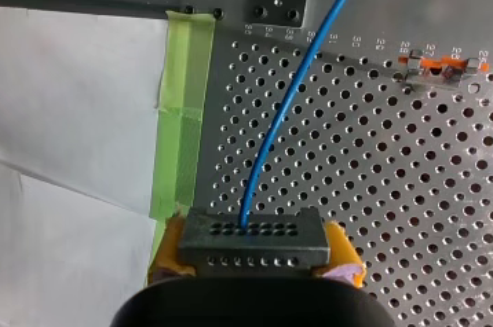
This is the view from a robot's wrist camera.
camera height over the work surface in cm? The camera is at 38.5 cm.
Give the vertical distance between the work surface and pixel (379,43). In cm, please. It's 0.0 cm up.
